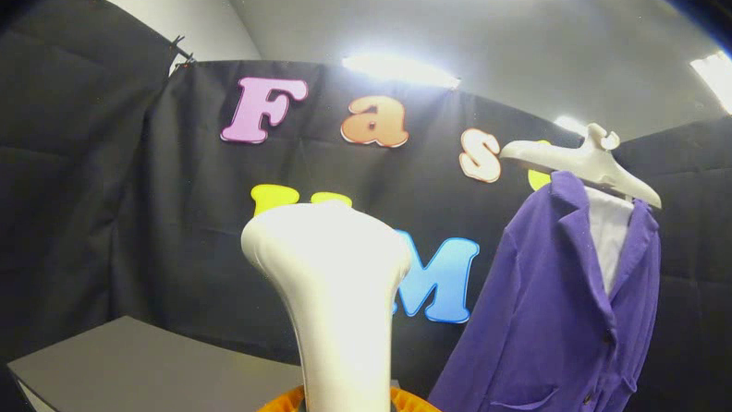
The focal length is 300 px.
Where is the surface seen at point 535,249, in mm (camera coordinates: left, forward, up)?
(-243, 381, -61)

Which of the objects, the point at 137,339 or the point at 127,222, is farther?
the point at 127,222

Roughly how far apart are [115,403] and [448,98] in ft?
4.442

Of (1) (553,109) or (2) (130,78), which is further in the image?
(1) (553,109)

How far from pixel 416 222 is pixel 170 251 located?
2.592ft

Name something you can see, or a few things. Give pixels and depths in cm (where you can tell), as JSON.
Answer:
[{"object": "pale hanger", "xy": [584, 160]}, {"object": "grey table", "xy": [155, 387], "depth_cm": 24.7}, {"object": "purple jacket", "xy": [563, 327], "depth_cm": 33.8}, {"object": "cream garment steamer", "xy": [340, 337], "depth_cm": 10.7}]

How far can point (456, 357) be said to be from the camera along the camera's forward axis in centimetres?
38.1

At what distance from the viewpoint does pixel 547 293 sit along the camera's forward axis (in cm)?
35.3

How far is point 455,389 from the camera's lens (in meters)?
0.355

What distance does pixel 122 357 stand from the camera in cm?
28.0

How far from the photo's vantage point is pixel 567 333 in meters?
0.335

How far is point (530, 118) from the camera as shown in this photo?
1128 mm

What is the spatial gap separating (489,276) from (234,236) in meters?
0.741

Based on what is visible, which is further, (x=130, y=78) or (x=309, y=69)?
(x=309, y=69)

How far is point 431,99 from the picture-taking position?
3.673 ft

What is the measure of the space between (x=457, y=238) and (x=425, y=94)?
2.170 feet

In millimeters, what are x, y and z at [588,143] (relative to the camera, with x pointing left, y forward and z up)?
(-424, 457, 161)

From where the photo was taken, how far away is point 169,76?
994 mm
